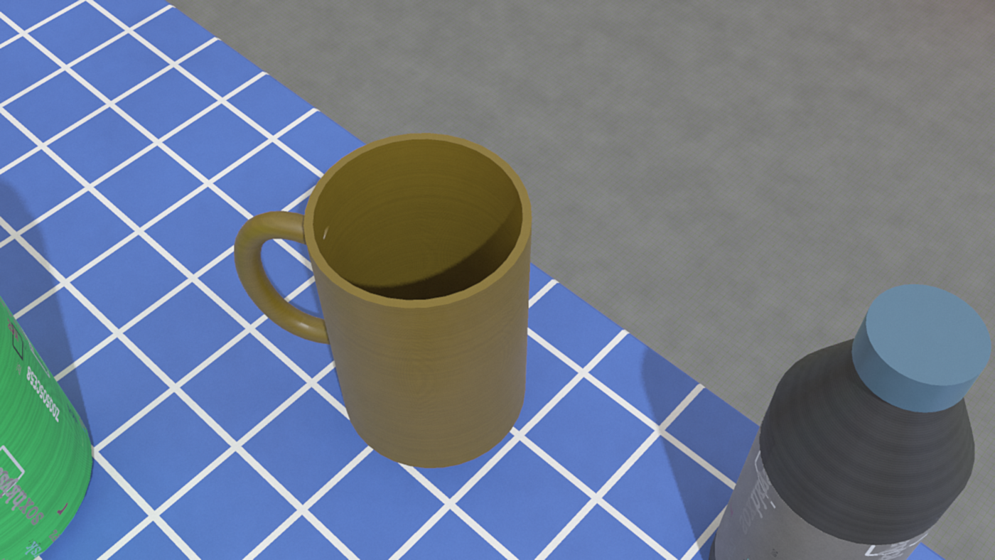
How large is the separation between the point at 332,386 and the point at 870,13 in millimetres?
1836

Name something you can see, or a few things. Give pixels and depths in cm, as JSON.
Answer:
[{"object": "mug", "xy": [413, 247], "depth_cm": 41.5}]

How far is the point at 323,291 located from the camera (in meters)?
0.34

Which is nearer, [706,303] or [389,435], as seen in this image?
[389,435]

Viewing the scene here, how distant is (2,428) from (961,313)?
0.948 ft

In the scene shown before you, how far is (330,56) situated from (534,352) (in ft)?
5.20

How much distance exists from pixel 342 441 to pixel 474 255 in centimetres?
9.2

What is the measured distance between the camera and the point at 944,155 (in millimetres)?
1779

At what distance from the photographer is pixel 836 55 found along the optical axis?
1.93m

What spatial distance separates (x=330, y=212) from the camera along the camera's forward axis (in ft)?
1.20

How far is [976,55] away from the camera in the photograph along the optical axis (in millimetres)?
1928

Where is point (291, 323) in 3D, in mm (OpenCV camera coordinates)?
(-81, 17, 414)

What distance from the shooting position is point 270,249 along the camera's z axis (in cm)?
47.8

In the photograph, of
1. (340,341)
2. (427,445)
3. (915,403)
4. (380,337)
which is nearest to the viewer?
(915,403)

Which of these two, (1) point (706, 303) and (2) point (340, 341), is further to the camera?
(1) point (706, 303)

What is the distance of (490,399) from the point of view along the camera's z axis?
38.5 centimetres

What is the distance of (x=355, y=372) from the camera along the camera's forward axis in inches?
14.64

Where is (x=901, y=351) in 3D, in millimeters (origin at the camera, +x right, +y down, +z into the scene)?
(98, 17, 255)
